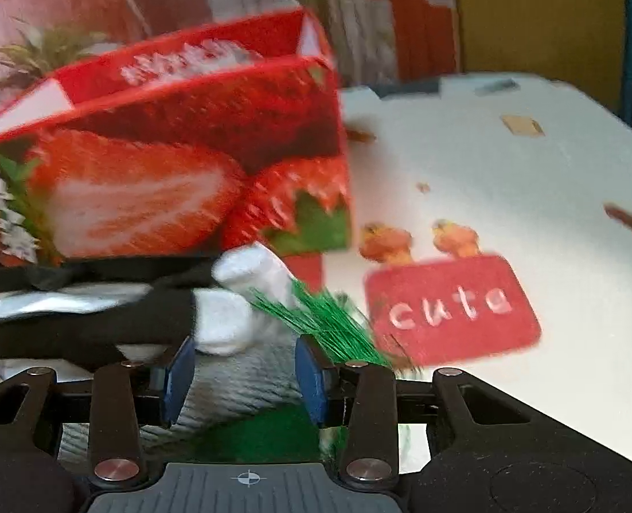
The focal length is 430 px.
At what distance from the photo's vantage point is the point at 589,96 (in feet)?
1.767

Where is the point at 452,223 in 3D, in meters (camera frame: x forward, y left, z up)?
(0.293, -0.097, 0.023)

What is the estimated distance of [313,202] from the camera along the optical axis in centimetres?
26.0

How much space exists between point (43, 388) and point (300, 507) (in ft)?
0.188

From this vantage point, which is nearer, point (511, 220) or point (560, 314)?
point (560, 314)

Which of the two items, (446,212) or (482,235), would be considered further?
(446,212)

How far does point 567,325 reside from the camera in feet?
0.688

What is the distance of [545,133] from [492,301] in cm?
24.6

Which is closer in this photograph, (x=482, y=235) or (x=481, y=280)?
(x=481, y=280)

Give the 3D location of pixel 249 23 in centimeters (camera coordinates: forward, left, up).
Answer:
(38.2, 5.9, 23.3)

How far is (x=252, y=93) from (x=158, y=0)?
521 mm

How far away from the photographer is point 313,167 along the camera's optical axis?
24.4 cm

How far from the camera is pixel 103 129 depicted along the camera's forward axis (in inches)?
8.67

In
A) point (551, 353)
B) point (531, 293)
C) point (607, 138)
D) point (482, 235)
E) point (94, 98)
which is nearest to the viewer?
point (551, 353)

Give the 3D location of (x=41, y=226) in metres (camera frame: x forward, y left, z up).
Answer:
(0.264, 0.197, 0.021)

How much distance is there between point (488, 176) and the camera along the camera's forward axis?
1.090 feet

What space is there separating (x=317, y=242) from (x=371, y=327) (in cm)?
7.4

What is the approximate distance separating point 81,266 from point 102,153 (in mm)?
71

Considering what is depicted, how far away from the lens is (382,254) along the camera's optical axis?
0.277 metres

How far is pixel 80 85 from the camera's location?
406 mm

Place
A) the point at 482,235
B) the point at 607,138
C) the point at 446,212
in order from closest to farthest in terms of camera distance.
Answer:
the point at 482,235, the point at 446,212, the point at 607,138

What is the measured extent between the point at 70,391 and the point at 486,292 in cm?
22.3

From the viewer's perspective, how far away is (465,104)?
0.461 meters
